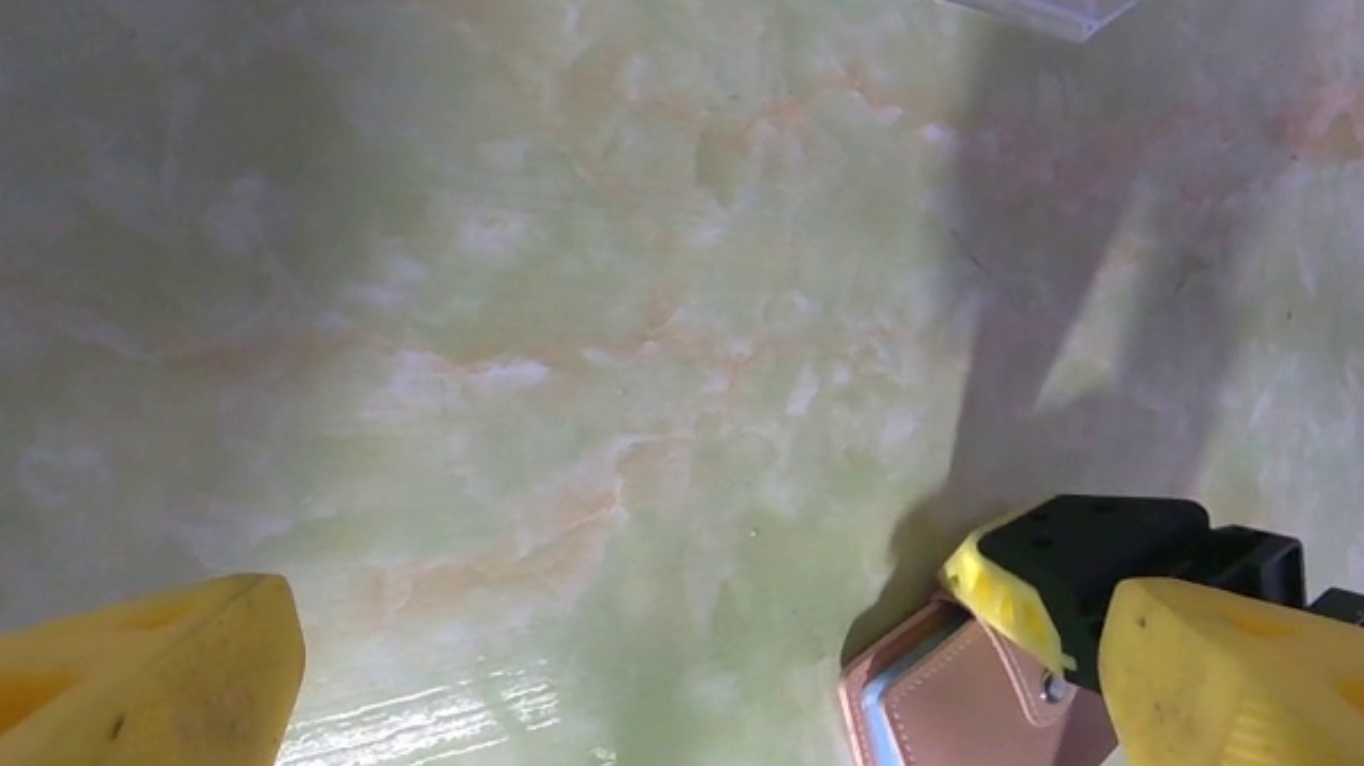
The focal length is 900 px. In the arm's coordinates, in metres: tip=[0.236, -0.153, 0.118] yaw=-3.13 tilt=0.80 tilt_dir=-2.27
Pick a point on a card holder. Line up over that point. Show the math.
Card holder: at (963, 744)
Going straight down, the gripper lands at: (411, 458)
Offset right in the picture ~ 0.148 m
Offset up in the picture ~ -0.085 m
Picture right, in the arm's axes = (cos(yaw), sin(yaw)) = (cos(-3.13), sin(-3.13)) = (-1.000, -0.012)
Picture up, in the arm's axes = (-sin(yaw), cos(yaw)) = (0.012, -1.000)
Move = offset right * picture right + offset up * picture up = 0.148 * (-1.000, -0.012) + (-0.085) * (0.012, -1.000) = (-0.149, 0.083) m
New position = tip + move = (0.236, -0.153) + (-0.149, 0.083) = (0.087, -0.070) m
Length of the move = sqrt((-0.149)**2 + 0.083**2) = 0.171 m
Already lined up (within 0.02 m)? 0.171 >= 0.02, so no
